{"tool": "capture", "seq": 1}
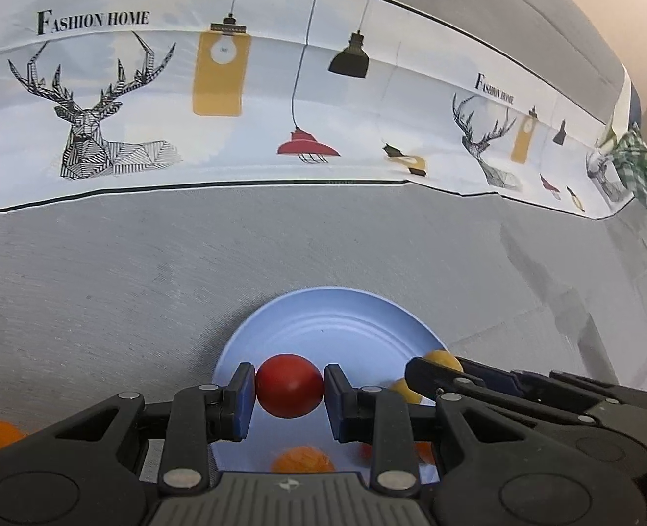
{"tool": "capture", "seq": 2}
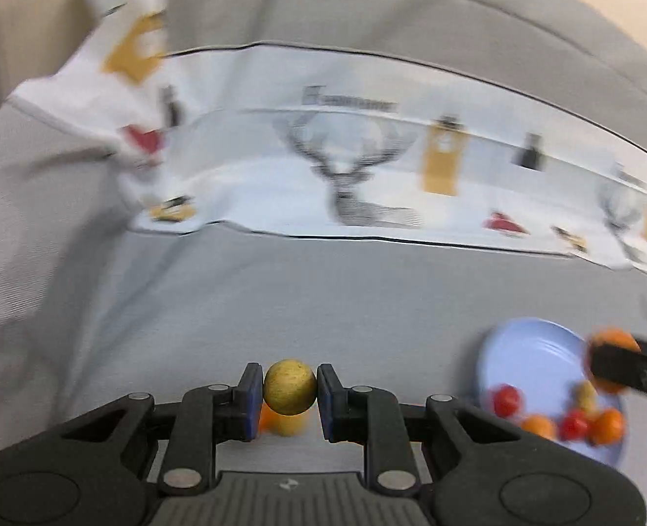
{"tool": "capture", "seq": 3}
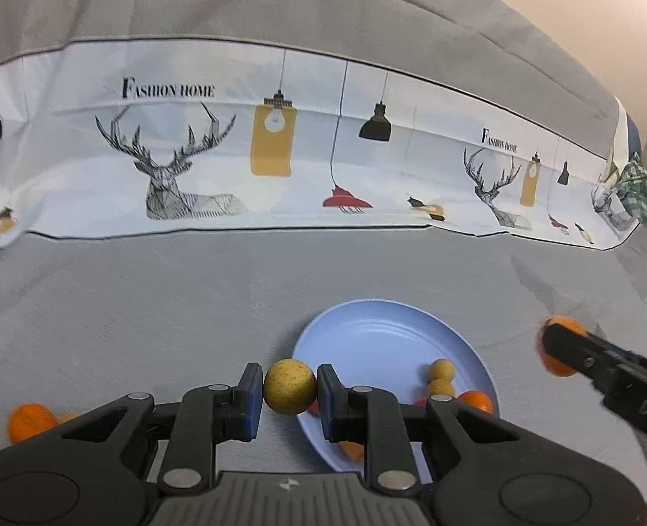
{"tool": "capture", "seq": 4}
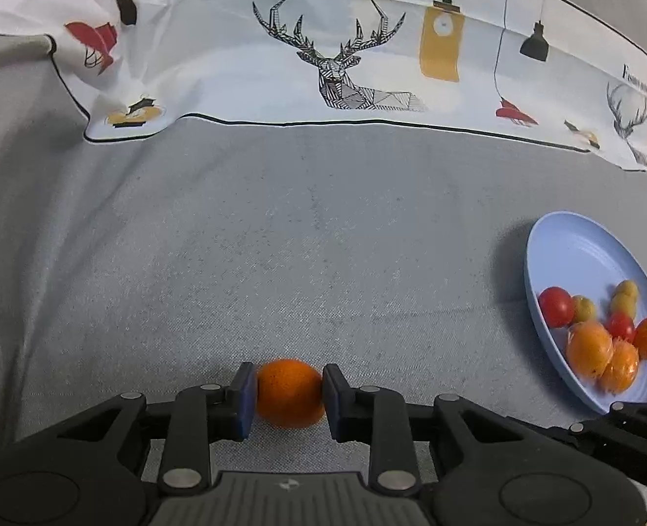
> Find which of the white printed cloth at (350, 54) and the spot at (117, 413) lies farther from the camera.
the white printed cloth at (350, 54)
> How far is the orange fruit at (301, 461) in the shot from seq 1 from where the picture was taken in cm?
18.3 cm
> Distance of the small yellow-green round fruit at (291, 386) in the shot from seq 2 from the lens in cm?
13.1 cm
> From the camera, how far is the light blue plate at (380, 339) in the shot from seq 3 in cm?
34.3 cm
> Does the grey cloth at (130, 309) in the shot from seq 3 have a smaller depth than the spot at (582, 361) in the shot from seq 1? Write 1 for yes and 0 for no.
1
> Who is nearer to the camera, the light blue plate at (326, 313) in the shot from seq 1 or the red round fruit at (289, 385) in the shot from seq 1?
the red round fruit
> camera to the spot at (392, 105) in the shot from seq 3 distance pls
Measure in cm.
55.1 cm
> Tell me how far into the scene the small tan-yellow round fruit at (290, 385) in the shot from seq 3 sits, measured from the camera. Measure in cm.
13.0 cm
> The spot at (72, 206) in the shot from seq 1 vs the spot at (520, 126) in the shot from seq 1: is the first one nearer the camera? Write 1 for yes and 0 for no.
1
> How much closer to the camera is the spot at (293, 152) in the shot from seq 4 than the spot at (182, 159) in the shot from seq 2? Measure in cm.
17.3 cm
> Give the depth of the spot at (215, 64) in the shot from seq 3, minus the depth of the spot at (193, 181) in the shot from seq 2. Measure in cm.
-6.7 cm
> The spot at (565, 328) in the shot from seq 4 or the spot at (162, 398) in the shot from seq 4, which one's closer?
the spot at (162, 398) in the shot from seq 4
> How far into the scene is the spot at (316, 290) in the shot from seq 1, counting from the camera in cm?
26.9 cm
